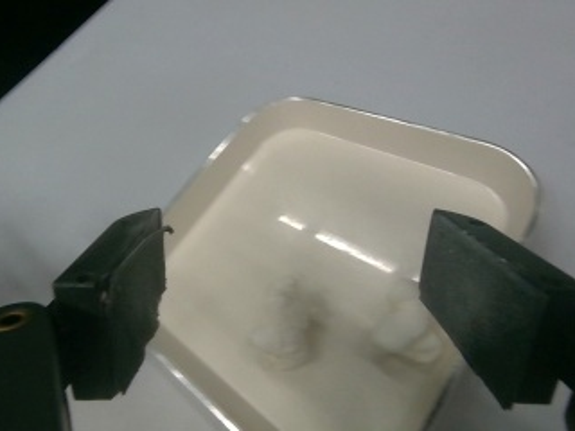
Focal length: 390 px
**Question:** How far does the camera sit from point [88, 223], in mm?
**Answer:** 245

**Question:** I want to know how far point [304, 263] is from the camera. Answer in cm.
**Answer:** 18.3

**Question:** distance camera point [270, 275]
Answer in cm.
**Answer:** 18.4

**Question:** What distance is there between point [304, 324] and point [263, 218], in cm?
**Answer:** 6.2

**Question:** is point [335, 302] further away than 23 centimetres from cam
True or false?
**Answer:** False.

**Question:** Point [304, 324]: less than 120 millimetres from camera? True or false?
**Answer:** False.

